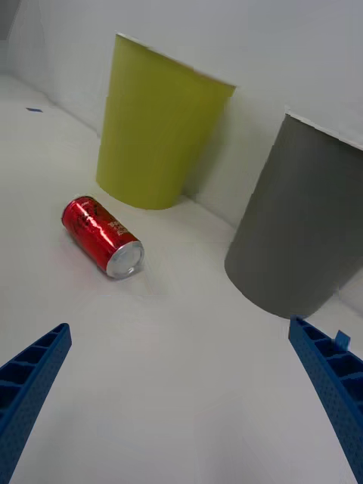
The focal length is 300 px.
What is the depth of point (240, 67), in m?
0.509
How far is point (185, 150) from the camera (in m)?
0.468
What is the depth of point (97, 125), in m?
0.744
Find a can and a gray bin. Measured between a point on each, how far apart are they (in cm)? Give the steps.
Can: at (113, 247), depth ≈ 31.9 cm
Gray bin: at (302, 228), depth ≈ 33.8 cm
Difference in the image plane ≈ 21.4 cm
Depth difference = 33.8 − 31.9 = 1.9 cm
Straight-line distance = √(difference in the image plane² + depth difference²) = √(21.4² + 1.9²) = 21.5 cm
